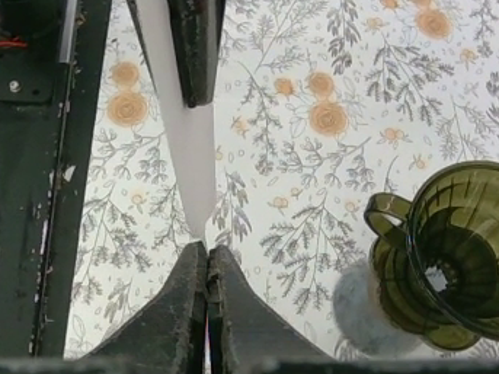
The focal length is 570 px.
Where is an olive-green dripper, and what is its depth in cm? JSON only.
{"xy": [480, 258], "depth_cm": 37.2}
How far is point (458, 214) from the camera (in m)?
0.36
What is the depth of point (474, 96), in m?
0.60
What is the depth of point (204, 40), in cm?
12.2
